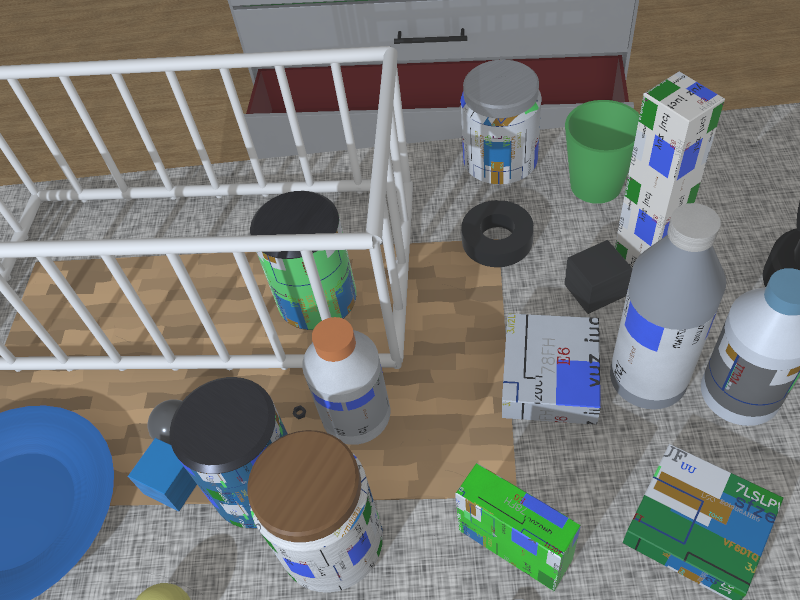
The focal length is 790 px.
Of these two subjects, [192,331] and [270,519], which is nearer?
[270,519]

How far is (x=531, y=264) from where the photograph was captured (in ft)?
2.413

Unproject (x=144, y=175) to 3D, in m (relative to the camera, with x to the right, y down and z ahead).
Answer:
(-0.278, -0.135, 0.859)

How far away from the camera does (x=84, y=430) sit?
65.6 centimetres

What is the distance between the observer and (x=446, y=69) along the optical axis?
5.921 feet

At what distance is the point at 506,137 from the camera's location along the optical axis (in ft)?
2.434

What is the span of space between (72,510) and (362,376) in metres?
0.263

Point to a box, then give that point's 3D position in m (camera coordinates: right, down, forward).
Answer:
[552,369], at (0.122, 0.056, 0.632)

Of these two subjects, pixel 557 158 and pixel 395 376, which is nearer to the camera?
pixel 395 376

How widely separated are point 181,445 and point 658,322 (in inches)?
13.24

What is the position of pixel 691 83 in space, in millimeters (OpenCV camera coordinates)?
(216, -160, 584)

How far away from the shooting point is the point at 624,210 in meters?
0.683

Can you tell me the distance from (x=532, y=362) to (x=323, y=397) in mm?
173

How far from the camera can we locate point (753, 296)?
1.819 ft

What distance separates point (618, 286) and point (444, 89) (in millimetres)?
1266

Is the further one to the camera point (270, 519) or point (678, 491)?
point (678, 491)

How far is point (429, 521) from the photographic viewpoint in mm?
600

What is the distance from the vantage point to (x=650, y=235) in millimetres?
671
